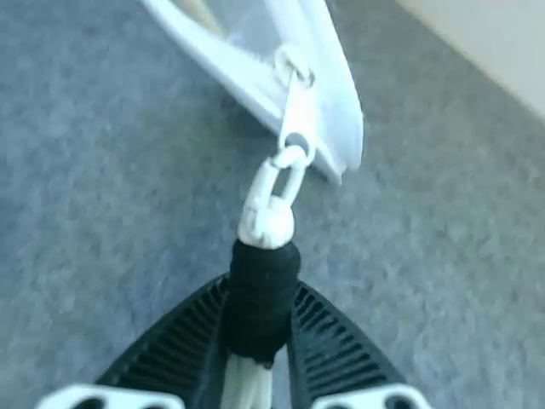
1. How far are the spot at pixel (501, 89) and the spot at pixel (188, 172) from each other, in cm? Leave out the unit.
34.9
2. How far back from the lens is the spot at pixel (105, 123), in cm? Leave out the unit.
25.6
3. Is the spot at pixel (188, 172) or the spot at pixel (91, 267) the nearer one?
spot at pixel (91, 267)
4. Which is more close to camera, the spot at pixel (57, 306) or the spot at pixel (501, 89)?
spot at pixel (57, 306)
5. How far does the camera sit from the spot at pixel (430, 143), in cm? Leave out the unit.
32.9
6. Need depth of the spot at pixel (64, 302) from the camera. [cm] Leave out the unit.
19.3
